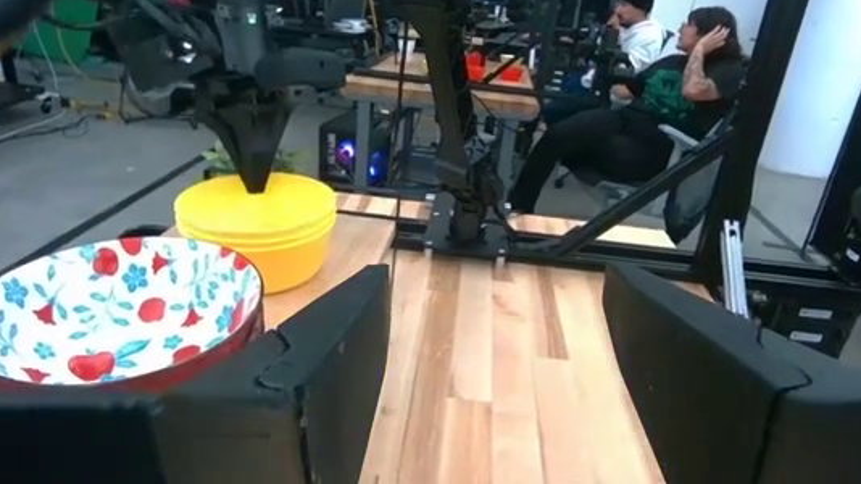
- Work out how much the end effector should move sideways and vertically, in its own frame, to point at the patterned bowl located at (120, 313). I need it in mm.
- left: 192 millimeters / down: 99 millimeters
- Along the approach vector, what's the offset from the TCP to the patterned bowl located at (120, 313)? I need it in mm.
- 145 millimeters
